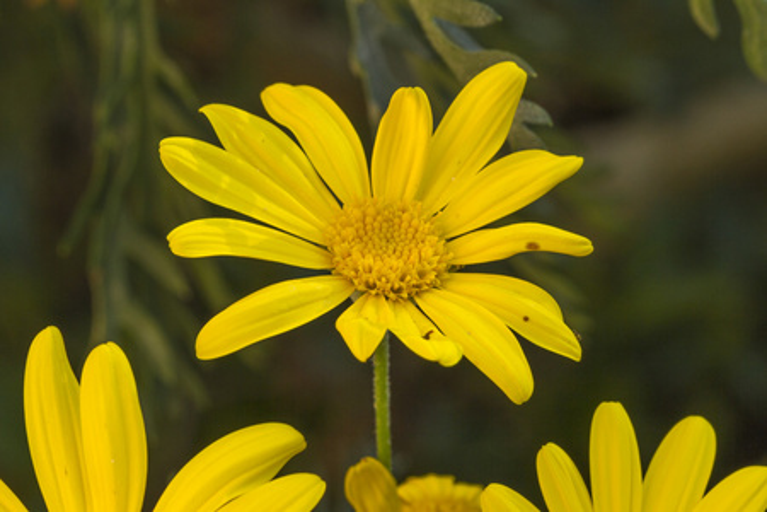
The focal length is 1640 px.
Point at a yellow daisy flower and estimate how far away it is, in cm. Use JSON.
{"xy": [382, 224], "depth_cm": 21.8}
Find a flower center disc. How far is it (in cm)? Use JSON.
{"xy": [387, 250], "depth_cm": 21.6}
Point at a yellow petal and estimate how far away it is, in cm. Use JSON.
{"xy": [237, 186], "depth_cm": 20.9}
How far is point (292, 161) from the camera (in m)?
0.214
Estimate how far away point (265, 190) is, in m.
0.212
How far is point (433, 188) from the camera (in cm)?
21.8
